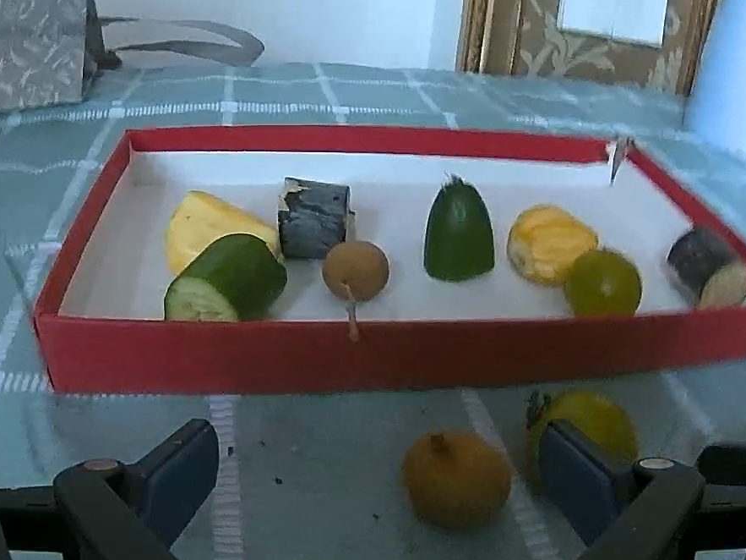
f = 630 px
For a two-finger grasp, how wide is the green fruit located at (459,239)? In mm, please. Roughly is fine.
31
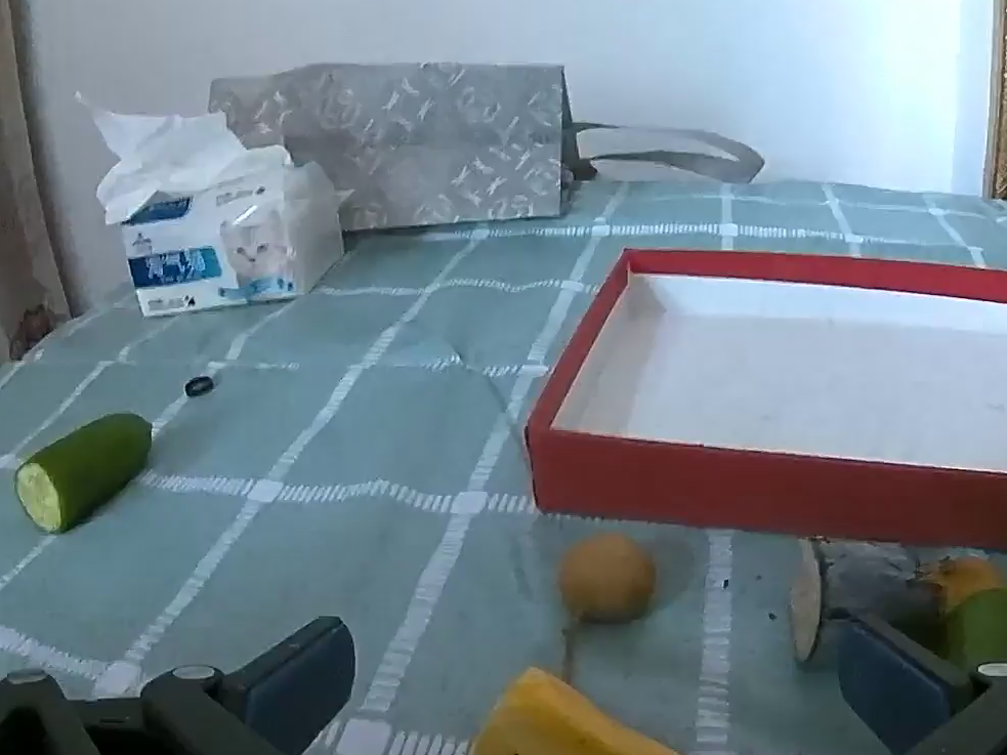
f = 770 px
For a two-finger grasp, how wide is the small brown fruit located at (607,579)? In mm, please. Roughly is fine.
28
